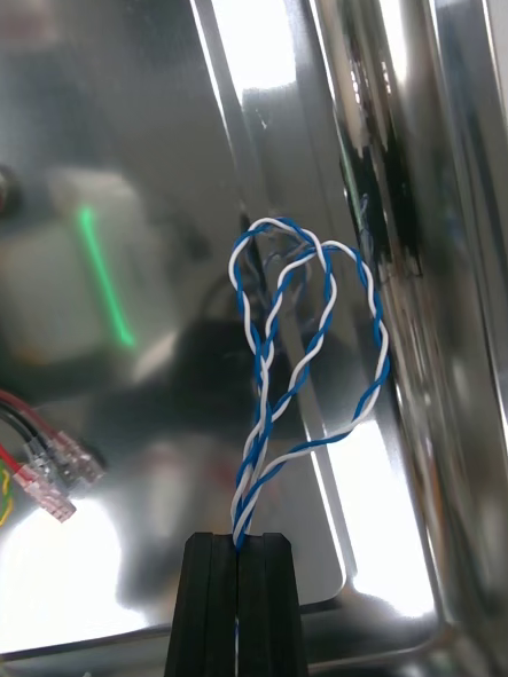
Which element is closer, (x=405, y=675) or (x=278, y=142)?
(x=278, y=142)

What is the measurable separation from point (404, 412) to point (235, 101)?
10.4 centimetres

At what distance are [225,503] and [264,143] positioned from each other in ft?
0.374

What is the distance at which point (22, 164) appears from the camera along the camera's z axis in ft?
0.420

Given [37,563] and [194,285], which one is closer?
[194,285]

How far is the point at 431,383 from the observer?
0.454 ft

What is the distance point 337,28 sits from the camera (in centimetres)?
11.3

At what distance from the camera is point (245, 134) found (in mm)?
124

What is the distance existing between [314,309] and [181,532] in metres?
0.089

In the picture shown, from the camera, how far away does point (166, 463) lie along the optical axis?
150 millimetres

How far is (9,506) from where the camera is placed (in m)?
0.156

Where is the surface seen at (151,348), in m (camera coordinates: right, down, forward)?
(-0.032, 0.003, 0.141)

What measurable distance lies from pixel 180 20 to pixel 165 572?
17.4cm

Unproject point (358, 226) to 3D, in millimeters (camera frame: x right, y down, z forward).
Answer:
(29, -32, 128)

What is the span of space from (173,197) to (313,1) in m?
0.062

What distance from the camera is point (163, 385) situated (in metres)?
0.143

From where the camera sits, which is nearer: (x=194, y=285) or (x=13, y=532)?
(x=194, y=285)

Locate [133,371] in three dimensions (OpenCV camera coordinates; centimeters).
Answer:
(-3.8, 1.0, 14.3)

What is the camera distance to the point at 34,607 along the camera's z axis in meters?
0.167

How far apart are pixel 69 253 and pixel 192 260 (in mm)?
37

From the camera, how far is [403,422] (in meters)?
0.142
